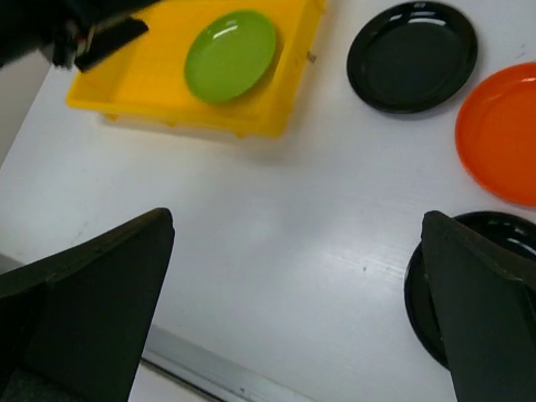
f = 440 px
quick one: does the yellow plastic bin at (138, 83) move right or left to get to the black plate at (411, 59)? -> right
So the gripper opens to 0.1 meters. Is the black plate at (411, 59) narrow enough for it? Return a boolean. -> false
Is the lime green round plate at (232, 53) thinner than 0.095 meters in width? Return a boolean. -> false
Look at the black plate at (411, 59): is the lime green round plate at (232, 53) to its left or its right in the photo? -> left
